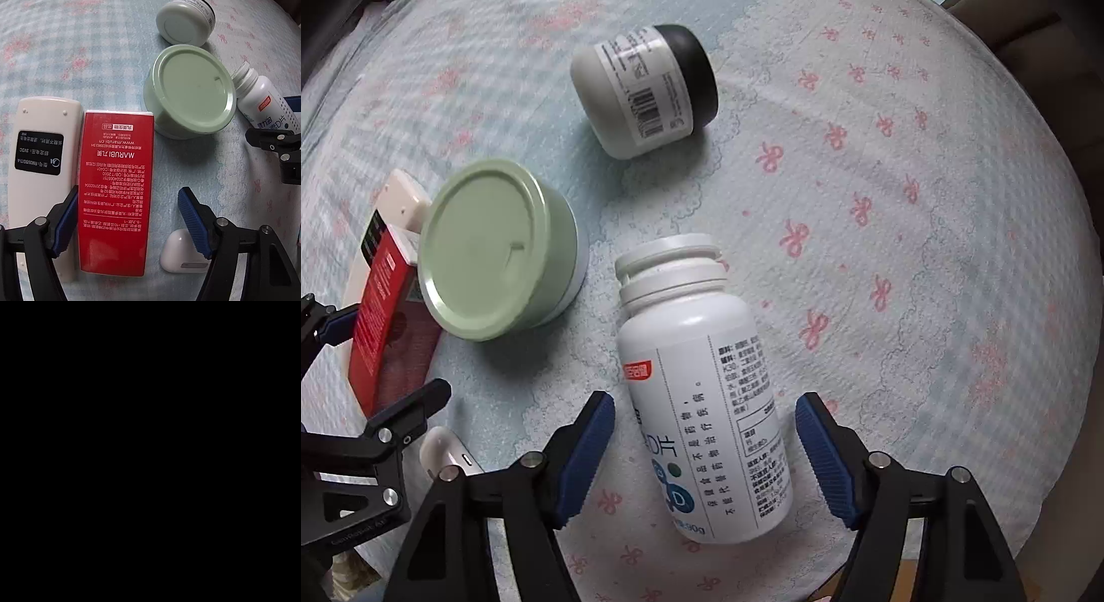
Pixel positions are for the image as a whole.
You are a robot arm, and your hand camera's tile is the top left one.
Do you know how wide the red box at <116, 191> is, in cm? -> Close to 4.1 cm.
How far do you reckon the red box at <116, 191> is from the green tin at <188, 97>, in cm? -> Roughly 7.4 cm.
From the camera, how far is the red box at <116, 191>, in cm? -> The red box at <116, 191> sits about 8.9 cm away.
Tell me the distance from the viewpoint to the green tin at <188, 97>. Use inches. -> Maybe 4.0 in.
